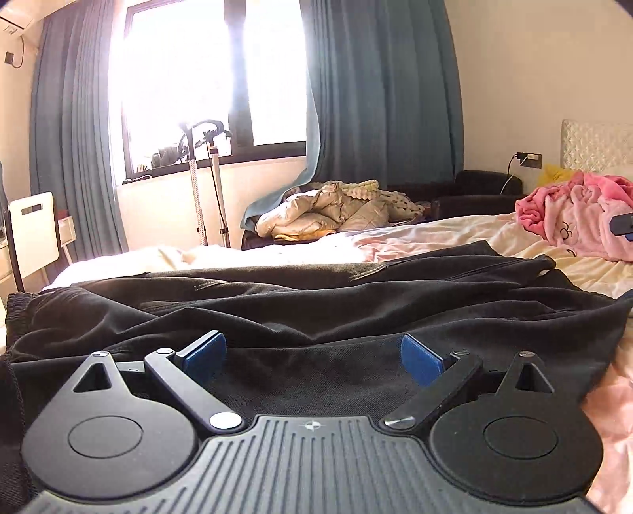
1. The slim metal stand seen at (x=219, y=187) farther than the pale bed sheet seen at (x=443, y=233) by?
Something like 66 cm.
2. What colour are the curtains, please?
Greyish blue
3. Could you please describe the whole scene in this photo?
This is a bright bedroom seen from just above a bed, with a dark garment spread across the pale bedding and a gripper along the bottom edge. Behind the bed there is a large window with long curtains, slim upright poles in front of it, and a dark piece of furniture with bundled fabric on top. A soft, fuzzy item of clothing or blanket lies on the right side of the bed.
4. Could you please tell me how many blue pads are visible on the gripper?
There are two blue pads visible on the gripper.
